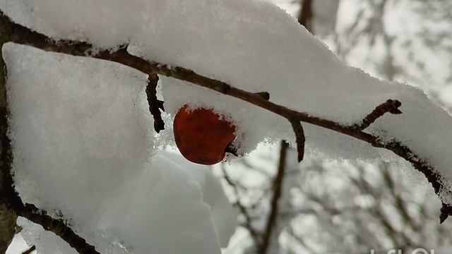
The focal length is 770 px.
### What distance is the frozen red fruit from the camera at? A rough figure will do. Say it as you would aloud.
Fifty centimetres

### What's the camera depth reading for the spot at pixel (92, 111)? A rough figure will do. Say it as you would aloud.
Forty-eight centimetres

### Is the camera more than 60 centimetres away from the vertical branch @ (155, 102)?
Nope

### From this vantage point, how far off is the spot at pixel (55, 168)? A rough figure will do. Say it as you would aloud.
Forty-eight centimetres

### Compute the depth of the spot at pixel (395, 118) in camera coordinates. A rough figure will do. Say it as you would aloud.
Forty-eight centimetres

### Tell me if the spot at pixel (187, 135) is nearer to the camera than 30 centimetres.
Nope

